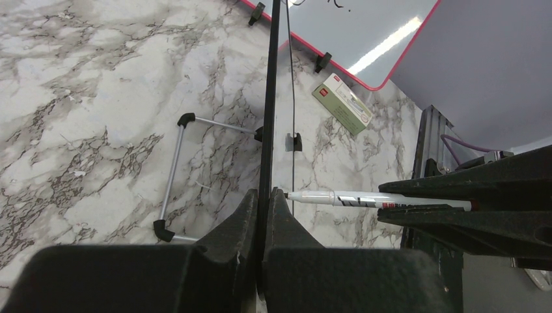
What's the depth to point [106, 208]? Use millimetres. Roughly 264 mm.
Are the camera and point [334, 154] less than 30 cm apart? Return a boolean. False
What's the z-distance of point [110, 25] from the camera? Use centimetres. Somewhere near 35.6 cm.
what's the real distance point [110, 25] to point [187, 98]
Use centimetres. About 13.3 cm apart.
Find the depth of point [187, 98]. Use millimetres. I'd say 368 mm.
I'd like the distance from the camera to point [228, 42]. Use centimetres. Approximately 46.1 cm.
